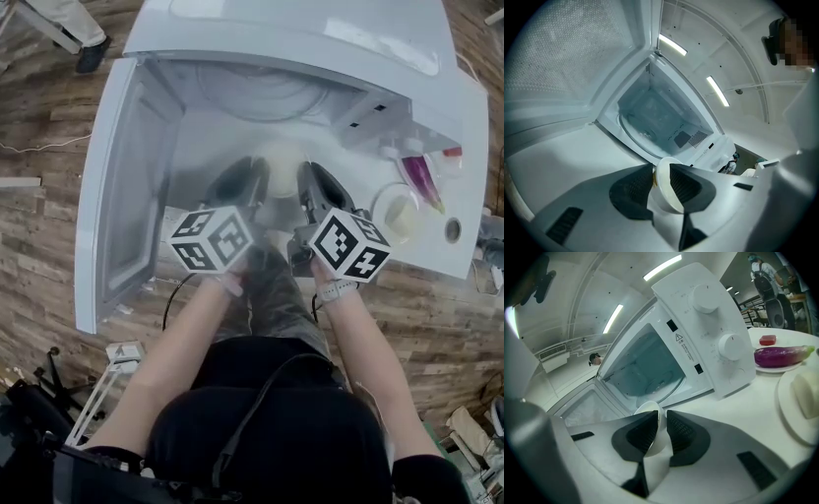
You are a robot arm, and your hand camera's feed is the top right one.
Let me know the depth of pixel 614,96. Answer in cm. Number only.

15.0

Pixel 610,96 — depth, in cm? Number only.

14.1

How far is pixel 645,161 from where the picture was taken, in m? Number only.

0.219

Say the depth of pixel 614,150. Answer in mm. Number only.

163

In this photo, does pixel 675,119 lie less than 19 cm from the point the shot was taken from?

nope

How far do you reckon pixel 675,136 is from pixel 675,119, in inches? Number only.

4.5

